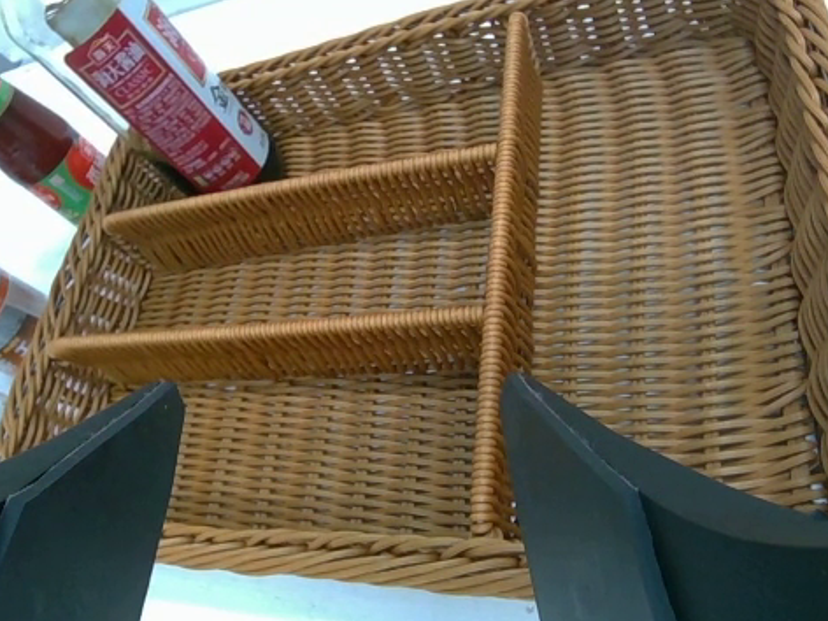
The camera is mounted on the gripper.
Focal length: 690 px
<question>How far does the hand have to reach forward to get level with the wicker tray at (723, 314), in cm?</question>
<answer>9.5 centimetres</answer>
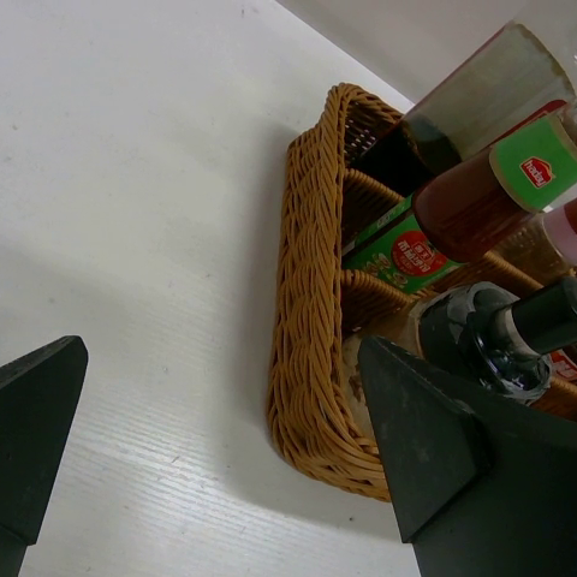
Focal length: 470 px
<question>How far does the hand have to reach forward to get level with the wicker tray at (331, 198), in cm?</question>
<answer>13.8 centimetres</answer>
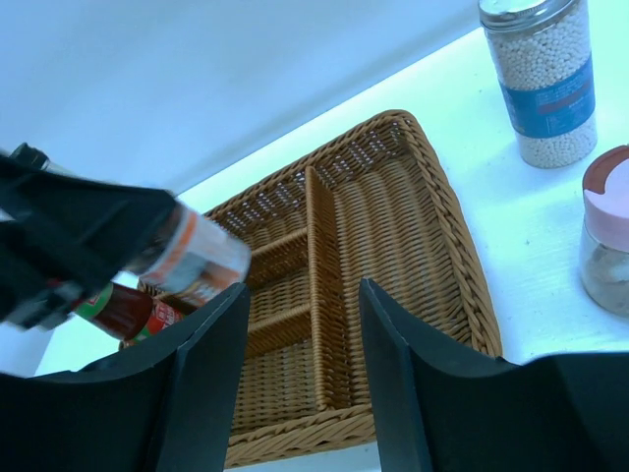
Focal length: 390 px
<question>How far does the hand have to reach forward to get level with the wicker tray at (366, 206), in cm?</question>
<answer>21.5 centimetres</answer>
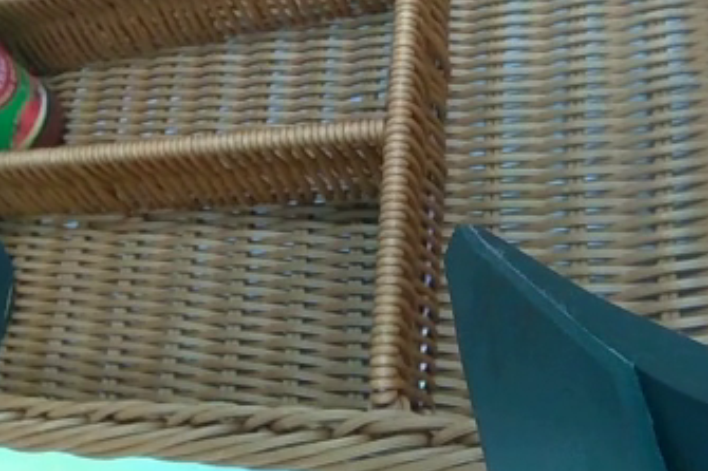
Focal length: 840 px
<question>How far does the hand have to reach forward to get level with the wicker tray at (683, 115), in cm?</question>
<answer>10.1 centimetres</answer>
